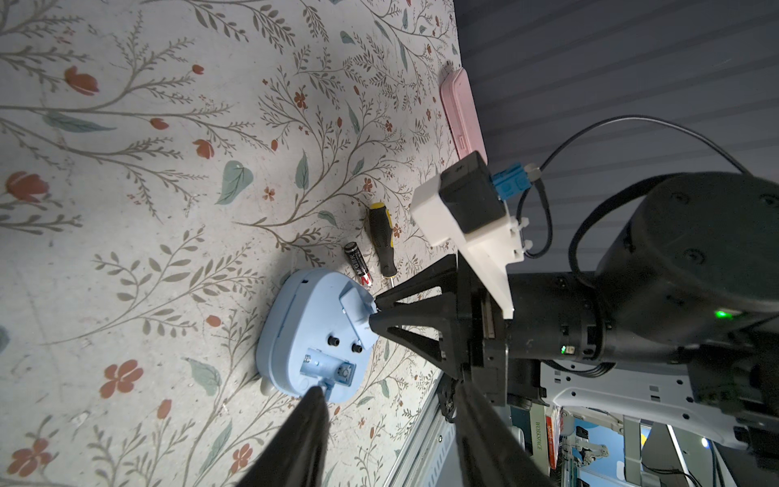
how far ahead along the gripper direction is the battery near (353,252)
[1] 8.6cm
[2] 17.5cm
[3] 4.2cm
[2]

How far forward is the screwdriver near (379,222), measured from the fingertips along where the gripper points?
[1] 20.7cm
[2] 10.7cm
[1]

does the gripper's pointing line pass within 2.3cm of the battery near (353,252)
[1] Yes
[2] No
[2]

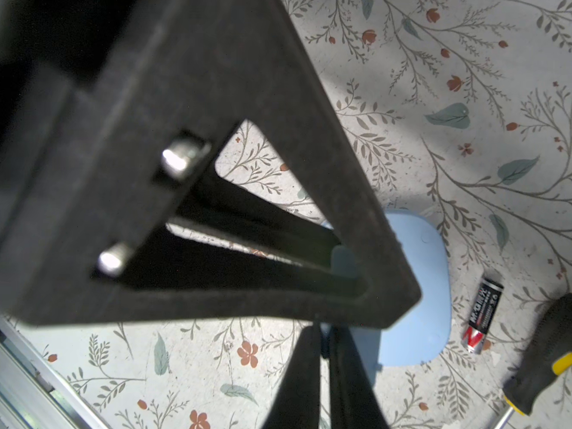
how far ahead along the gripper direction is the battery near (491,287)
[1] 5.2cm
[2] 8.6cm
[2]

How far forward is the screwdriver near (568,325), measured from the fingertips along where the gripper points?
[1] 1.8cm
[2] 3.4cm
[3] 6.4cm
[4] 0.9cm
[3]

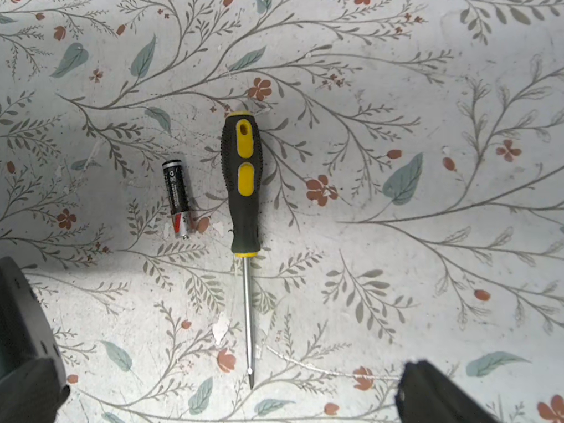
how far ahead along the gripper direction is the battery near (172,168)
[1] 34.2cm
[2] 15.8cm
[2]

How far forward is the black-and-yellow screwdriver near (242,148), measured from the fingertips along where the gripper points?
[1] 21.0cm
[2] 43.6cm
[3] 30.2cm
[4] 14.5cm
[4]

